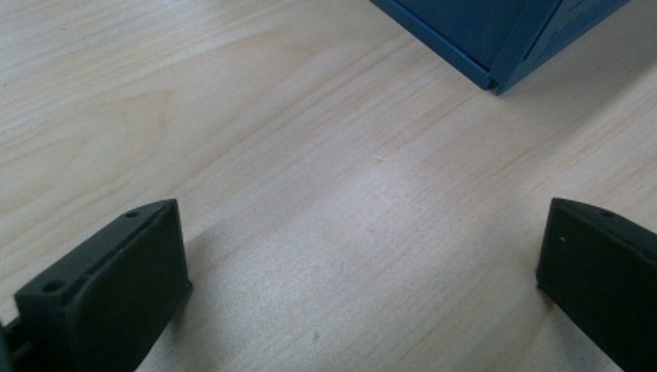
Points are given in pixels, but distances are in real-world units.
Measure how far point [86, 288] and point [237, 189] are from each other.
6 cm
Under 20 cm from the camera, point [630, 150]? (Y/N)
Y
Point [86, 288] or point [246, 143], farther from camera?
Point [246, 143]
